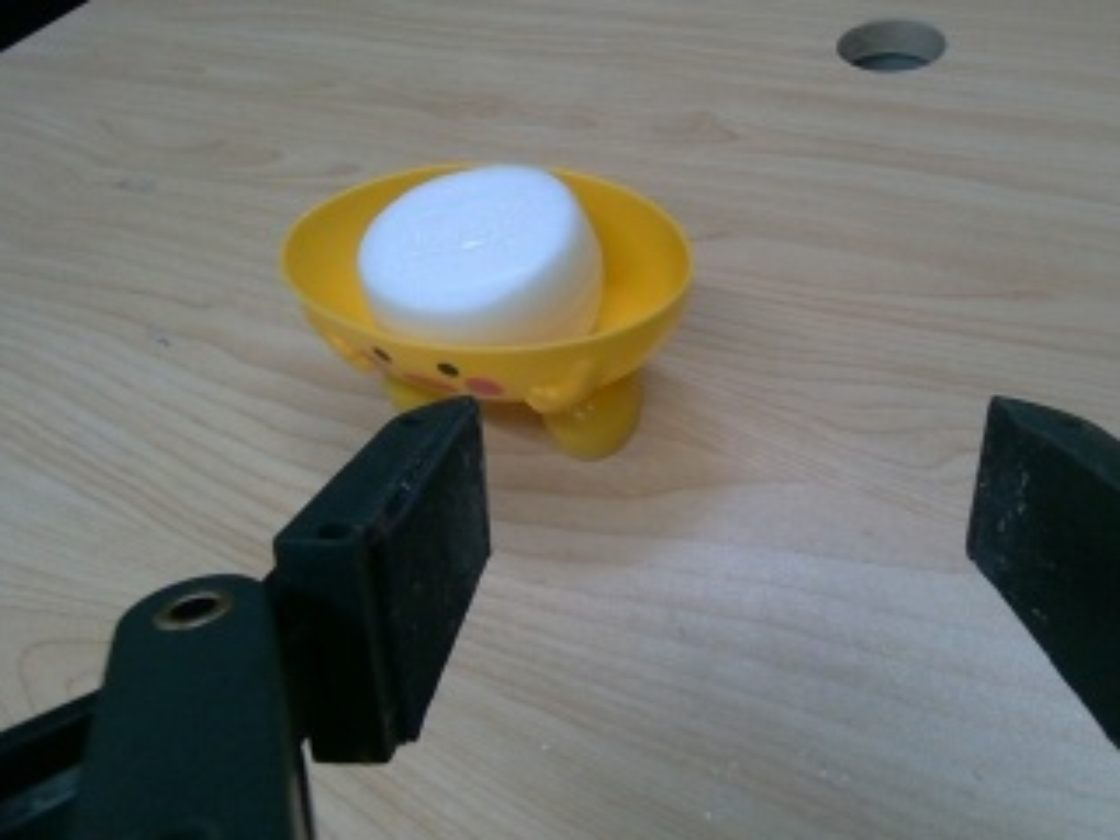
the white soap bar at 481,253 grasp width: 6.3 cm
